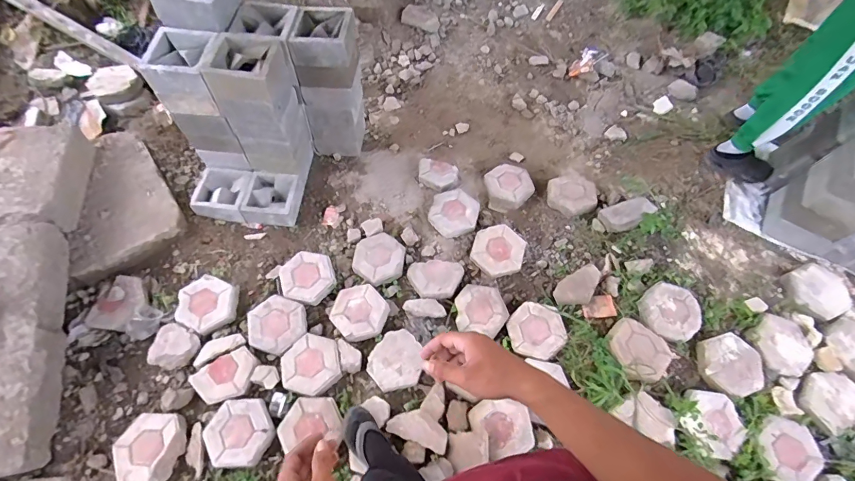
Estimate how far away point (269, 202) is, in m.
1.671
